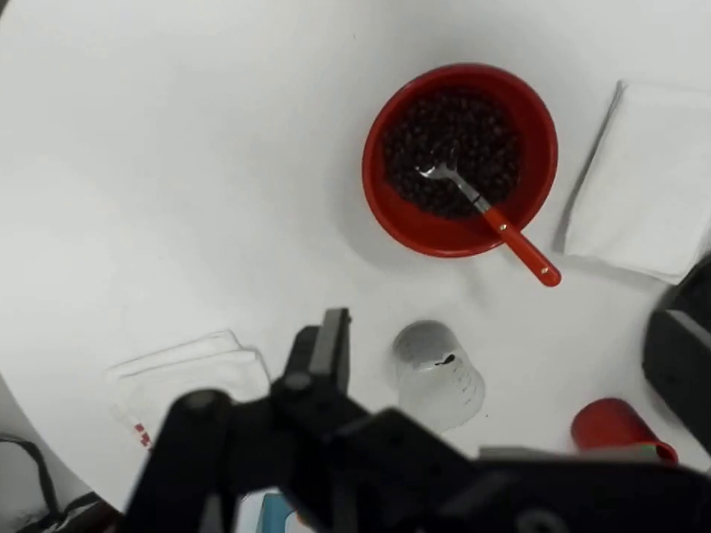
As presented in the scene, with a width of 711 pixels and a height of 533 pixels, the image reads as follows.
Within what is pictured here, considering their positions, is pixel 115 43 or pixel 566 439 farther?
pixel 566 439

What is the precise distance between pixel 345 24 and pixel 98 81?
20.4 cm

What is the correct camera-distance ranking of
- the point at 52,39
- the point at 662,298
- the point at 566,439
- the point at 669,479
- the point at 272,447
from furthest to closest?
the point at 566,439
the point at 662,298
the point at 52,39
the point at 272,447
the point at 669,479

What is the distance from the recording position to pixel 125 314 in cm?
54.1

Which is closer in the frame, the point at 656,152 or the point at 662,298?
the point at 656,152

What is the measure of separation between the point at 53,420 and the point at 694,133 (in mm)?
695

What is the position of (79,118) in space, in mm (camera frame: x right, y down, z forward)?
(-225, -121, 465)

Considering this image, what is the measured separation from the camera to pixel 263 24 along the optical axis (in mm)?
441

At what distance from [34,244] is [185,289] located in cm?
13.3

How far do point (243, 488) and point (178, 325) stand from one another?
1.516 feet

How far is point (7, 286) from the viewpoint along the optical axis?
52.4 centimetres

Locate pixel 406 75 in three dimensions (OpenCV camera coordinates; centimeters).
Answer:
(4.4, -16.2, 46.1)

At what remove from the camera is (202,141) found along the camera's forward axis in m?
0.48

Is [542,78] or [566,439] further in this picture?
[566,439]

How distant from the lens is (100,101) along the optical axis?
1.510 feet

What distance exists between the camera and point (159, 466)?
91mm

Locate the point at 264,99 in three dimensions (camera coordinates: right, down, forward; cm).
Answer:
(-7.6, -14.0, 46.4)

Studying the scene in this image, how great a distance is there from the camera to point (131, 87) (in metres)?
0.46

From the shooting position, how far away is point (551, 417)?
623mm

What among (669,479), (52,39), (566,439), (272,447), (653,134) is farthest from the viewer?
(566,439)

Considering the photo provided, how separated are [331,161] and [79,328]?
294 mm

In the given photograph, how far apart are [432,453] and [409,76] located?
421mm

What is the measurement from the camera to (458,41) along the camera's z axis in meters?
0.45
